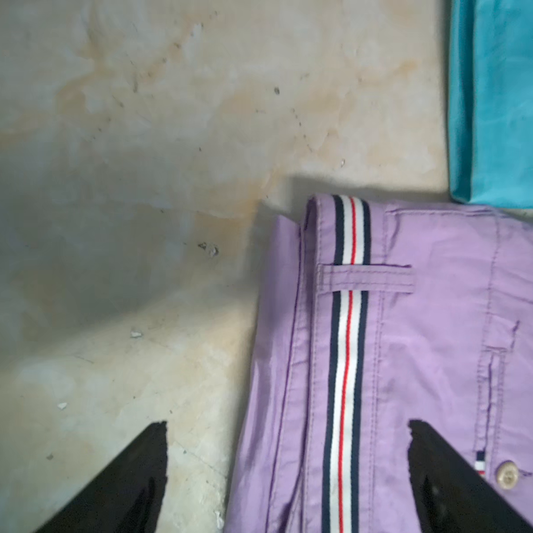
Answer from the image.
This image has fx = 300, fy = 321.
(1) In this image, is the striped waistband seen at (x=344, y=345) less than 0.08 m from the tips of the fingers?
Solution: Yes
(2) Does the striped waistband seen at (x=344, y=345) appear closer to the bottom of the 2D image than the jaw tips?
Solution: No
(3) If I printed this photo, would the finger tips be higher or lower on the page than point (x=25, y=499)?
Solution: Higher
